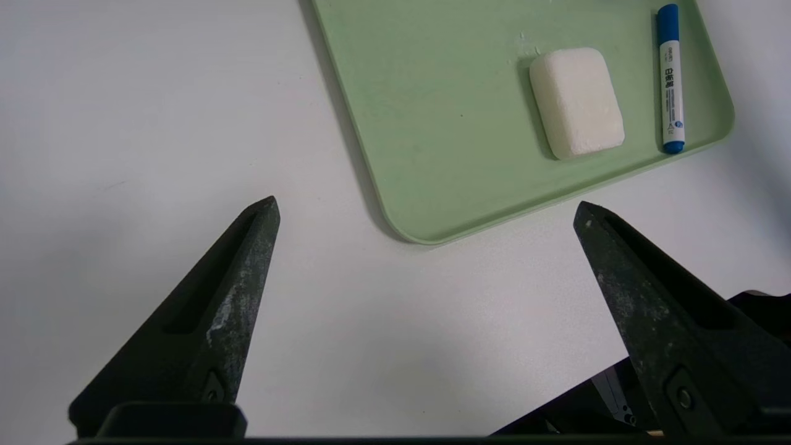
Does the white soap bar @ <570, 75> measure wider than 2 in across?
yep

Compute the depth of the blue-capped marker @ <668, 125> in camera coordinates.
14.1 in

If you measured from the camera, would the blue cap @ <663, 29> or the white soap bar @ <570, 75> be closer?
the white soap bar

